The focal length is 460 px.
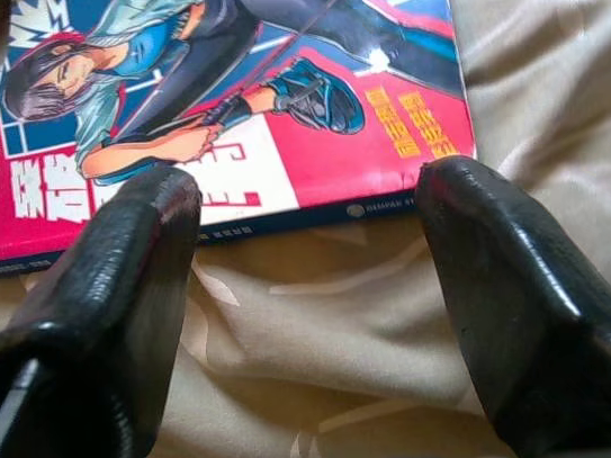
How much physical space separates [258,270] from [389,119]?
2.46 inches

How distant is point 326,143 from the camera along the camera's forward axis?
0.470 feet

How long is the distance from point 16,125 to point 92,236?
185mm

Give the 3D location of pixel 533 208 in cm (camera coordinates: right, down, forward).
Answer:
(3.4, -0.3, 6.7)

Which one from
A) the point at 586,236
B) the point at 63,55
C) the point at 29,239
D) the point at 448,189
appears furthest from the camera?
the point at 63,55

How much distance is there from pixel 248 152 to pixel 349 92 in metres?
0.039

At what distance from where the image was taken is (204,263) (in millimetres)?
151

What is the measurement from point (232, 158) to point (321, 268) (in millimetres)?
50

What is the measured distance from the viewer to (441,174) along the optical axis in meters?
0.089

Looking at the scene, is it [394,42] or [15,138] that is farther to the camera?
[15,138]

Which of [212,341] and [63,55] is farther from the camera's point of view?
[63,55]

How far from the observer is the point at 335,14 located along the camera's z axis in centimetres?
16.4

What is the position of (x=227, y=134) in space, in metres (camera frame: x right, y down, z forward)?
(-0.028, -0.033, 0.161)

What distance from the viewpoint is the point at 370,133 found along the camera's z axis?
0.456 feet

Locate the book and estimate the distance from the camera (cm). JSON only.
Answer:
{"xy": [228, 97], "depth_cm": 16.7}

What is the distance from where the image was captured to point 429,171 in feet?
0.329

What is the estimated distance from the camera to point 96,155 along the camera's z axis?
0.181m

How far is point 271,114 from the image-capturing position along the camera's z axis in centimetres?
15.6
